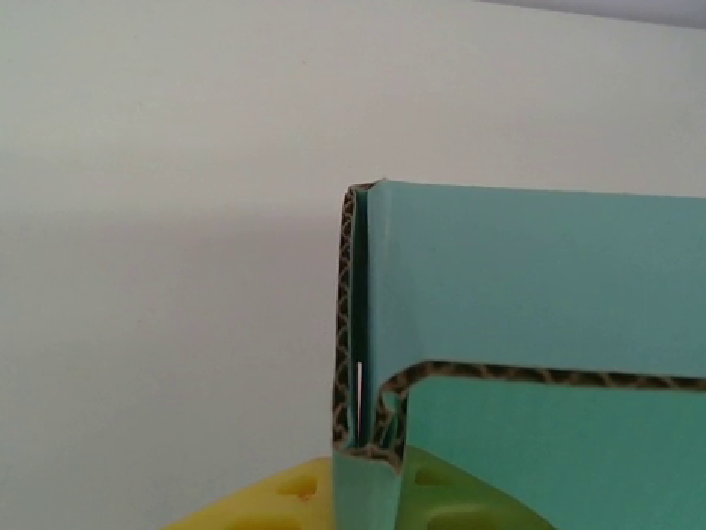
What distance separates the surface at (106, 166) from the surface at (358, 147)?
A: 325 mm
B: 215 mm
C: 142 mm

C

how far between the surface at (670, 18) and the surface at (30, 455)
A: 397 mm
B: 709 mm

B

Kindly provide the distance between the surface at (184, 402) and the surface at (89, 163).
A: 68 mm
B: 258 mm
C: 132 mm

C

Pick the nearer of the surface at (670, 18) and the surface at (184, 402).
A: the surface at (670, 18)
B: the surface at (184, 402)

B

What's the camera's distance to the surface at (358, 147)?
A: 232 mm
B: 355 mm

B

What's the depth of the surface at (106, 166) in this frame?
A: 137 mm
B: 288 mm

B

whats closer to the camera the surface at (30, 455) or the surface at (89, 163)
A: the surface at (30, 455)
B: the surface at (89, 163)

A

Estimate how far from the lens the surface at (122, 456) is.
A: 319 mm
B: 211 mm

B

